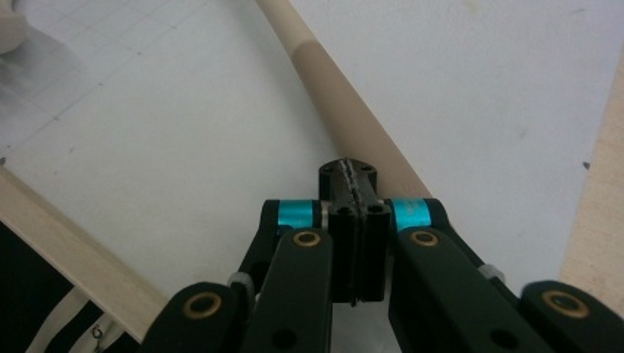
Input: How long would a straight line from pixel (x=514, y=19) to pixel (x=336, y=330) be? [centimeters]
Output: 17.4 cm
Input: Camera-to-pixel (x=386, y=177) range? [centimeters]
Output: 9.9 cm
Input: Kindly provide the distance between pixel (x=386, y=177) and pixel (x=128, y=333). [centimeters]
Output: 9.3 cm
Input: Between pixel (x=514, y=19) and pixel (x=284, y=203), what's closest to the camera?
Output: Pixel (x=284, y=203)
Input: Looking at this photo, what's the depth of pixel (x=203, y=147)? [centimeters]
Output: 13.0 cm
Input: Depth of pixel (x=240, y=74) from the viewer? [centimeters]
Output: 15.0 cm
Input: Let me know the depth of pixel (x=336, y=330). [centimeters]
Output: 9.1 cm
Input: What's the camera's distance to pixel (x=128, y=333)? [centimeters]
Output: 9.7 cm
